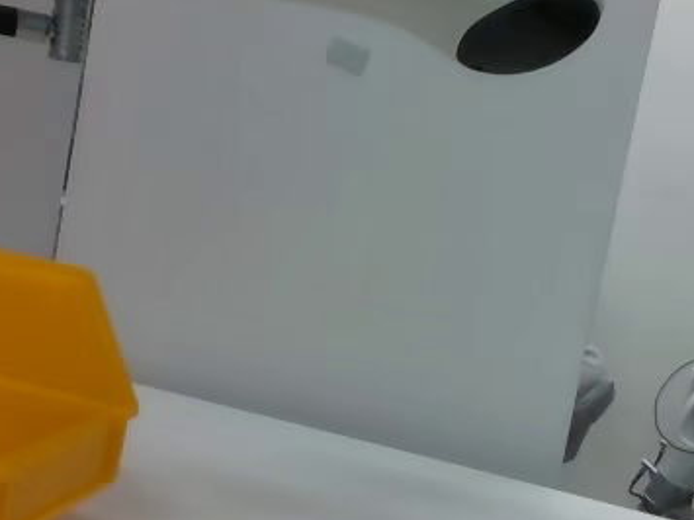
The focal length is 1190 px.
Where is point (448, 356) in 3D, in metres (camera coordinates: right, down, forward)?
(0.071, 0.068, 0.832)

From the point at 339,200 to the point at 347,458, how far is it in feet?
0.624

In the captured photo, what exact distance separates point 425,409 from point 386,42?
0.848 ft

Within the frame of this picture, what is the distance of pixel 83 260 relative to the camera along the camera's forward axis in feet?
2.890

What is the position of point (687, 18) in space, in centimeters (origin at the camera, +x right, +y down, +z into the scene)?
(63.7, -45.4, 227.3)

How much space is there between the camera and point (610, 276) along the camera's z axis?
7.678 feet

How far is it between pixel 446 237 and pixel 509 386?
0.366ft

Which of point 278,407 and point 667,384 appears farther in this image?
point 667,384

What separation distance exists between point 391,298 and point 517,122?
5.86 inches

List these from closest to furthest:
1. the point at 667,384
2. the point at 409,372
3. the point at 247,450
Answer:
the point at 247,450, the point at 409,372, the point at 667,384

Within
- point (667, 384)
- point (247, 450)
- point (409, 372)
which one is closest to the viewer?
point (247, 450)

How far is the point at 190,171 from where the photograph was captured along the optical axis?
0.861 meters

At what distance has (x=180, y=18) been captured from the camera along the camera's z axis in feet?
2.805

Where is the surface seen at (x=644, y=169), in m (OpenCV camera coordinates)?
(0.569, -0.175, 2.311)

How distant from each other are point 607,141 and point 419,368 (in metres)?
0.201

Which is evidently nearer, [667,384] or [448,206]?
[448,206]

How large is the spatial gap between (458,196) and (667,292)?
1.591 meters

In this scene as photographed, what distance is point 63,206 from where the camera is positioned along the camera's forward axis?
2.893 feet

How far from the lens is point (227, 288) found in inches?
33.89

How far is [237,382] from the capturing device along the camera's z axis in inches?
33.93

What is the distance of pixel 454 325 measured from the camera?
0.831 metres

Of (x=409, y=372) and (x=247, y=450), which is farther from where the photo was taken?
(x=409, y=372)

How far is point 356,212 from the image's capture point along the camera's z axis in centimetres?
84.0
